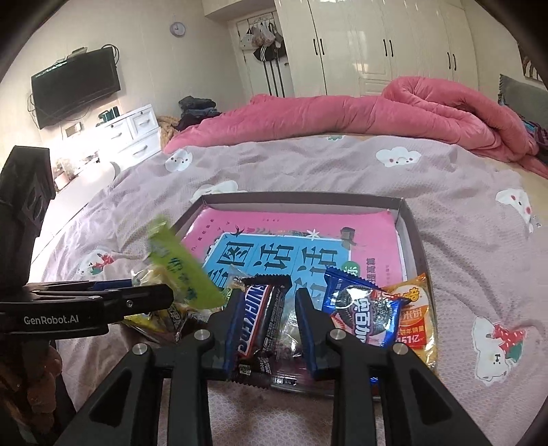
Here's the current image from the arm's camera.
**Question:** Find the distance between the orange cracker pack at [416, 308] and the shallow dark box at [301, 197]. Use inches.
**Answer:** 7.9 in.

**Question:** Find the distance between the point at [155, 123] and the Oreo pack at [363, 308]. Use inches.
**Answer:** 70.9 in.

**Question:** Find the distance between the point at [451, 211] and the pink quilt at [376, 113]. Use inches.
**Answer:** 18.8 in.

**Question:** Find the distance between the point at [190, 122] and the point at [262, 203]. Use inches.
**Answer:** 72.4 in.

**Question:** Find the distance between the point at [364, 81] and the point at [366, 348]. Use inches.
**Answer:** 103.5 in.

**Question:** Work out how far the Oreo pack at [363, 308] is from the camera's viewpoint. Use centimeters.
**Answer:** 12.1 cm.

